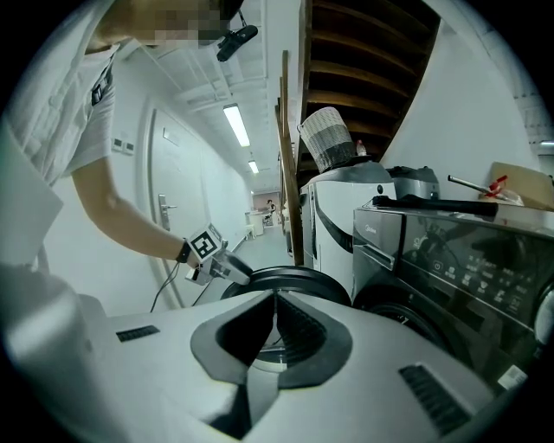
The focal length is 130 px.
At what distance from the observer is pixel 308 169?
5.265ft

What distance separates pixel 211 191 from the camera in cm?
196.6

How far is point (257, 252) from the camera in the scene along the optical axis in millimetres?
2610

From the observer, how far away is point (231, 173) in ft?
10.251

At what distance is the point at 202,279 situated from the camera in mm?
316

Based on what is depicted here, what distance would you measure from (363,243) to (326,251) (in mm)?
469

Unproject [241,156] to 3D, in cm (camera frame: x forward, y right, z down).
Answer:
(359.0, -109.1, -205.4)

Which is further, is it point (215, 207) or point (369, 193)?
point (215, 207)

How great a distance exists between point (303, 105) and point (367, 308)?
1419 millimetres

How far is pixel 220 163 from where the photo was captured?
2.415 metres

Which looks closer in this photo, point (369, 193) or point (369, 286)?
point (369, 286)

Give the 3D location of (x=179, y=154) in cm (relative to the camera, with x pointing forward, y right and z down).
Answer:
(116.9, -110.4, -79.3)

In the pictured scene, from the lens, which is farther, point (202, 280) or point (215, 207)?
point (215, 207)

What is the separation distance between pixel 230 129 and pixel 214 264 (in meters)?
2.849

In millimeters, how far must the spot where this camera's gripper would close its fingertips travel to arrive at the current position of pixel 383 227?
298

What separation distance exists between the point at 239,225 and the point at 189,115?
254.6 cm

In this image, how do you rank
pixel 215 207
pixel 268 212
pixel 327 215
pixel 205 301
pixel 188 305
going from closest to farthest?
pixel 327 215 < pixel 188 305 < pixel 205 301 < pixel 215 207 < pixel 268 212

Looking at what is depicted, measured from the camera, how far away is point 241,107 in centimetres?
163.2

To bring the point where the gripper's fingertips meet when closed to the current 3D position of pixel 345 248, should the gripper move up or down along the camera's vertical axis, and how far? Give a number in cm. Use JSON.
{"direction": "down", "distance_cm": 8.3}

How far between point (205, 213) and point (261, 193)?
8.030ft

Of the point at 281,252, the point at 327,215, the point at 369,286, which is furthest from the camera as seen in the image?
the point at 281,252

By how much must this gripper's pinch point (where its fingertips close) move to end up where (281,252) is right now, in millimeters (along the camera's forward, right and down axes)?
(2400, 92, 489)

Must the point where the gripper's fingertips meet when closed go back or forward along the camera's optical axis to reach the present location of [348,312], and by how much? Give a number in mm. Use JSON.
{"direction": "back", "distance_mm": 40}

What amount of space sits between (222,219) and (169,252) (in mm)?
2187

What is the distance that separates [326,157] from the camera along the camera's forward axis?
0.854m

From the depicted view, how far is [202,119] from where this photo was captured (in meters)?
1.665

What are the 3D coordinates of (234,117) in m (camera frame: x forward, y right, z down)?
(1.488, -0.609, -1.514)
